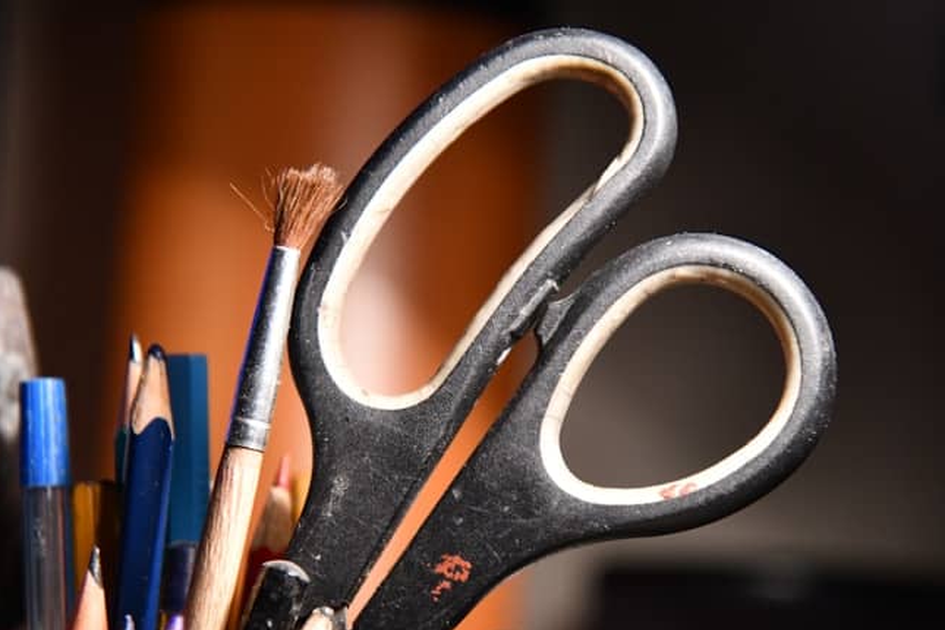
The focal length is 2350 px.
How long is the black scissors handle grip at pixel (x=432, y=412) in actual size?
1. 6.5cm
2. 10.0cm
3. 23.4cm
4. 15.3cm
2. 10.0cm
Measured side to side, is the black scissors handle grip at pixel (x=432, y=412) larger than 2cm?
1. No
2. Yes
2. Yes
